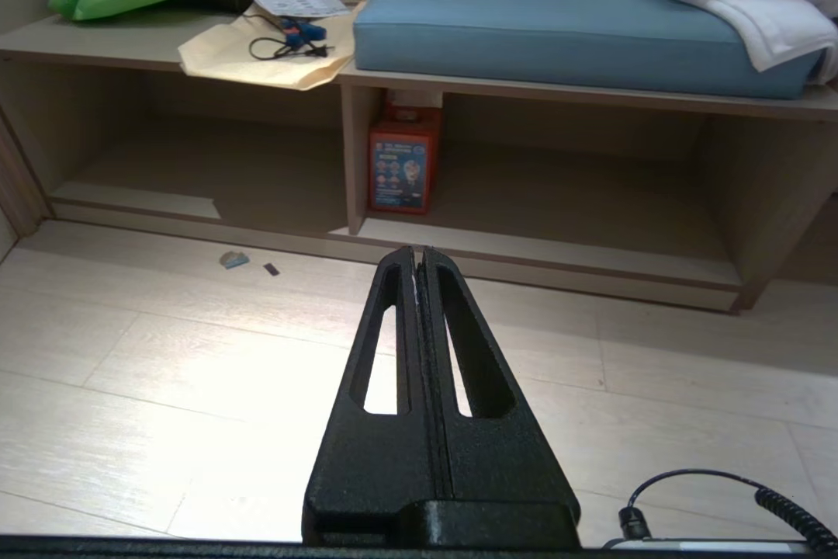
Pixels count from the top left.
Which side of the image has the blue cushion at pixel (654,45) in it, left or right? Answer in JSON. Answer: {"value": "right"}
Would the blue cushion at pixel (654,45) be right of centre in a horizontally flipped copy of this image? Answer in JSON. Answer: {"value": "no"}
